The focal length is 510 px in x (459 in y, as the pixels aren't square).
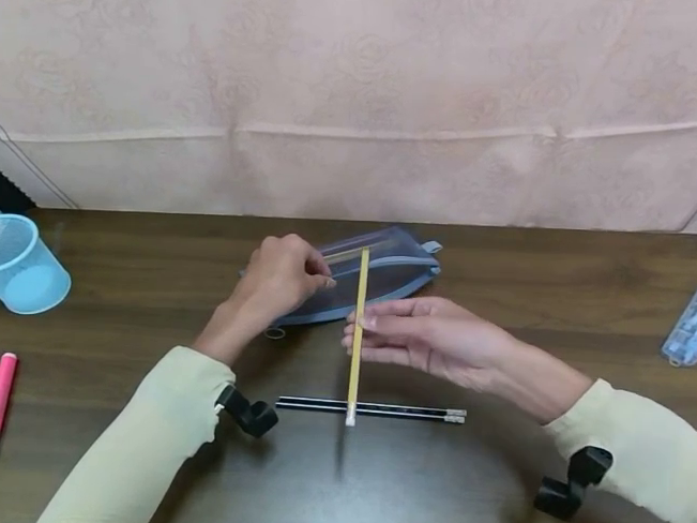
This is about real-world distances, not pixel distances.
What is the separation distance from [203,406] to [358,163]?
13.68 inches

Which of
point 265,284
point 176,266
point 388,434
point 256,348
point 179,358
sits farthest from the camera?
point 176,266

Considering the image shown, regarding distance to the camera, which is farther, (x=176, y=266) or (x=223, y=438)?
(x=176, y=266)

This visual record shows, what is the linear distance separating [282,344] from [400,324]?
0.18m

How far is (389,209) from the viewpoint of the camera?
26.40 inches

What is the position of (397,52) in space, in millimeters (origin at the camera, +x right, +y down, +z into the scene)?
(40, -199, 469)

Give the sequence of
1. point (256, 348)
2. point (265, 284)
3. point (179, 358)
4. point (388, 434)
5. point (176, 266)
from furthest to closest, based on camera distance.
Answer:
point (176, 266) > point (256, 348) > point (388, 434) > point (265, 284) > point (179, 358)

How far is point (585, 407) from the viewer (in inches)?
14.62

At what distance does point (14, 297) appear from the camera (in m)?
0.58

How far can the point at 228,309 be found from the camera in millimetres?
431

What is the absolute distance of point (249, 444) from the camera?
47.1cm

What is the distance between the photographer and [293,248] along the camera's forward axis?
47.7 centimetres

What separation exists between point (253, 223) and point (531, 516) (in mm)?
493

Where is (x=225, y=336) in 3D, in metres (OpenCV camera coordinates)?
(-0.102, 0.069, 0.410)

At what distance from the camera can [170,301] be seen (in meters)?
0.59

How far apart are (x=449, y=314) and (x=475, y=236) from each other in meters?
0.29

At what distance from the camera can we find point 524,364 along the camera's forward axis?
39.7 centimetres

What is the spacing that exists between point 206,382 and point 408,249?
1.056ft

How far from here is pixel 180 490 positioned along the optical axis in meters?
0.44

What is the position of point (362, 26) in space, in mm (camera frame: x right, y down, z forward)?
(10, -217, 455)

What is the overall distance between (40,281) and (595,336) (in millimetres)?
650

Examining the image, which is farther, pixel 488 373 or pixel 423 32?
pixel 423 32

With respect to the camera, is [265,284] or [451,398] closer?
[265,284]
